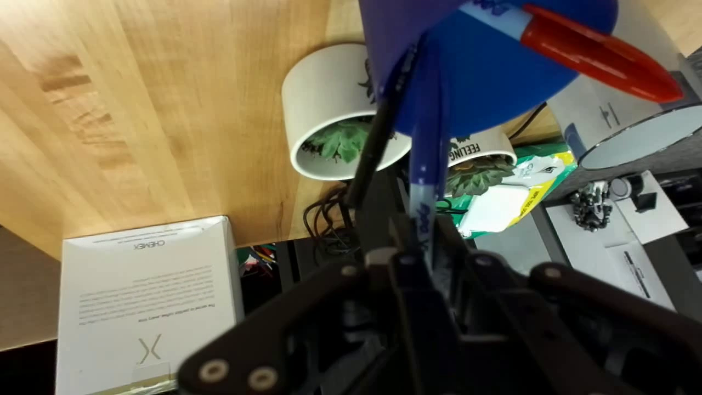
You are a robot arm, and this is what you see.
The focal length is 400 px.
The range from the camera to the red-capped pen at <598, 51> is one hundred thirty-three millimetres.
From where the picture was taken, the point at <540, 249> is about three thousand four hundred seventy-six millimetres away.
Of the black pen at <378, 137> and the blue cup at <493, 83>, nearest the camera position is the black pen.
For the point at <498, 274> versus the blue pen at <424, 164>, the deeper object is the blue pen at <424, 164>.
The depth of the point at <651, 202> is four thousand fifty-two millimetres.
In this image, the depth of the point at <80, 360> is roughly three hundred fifty-five millimetres.
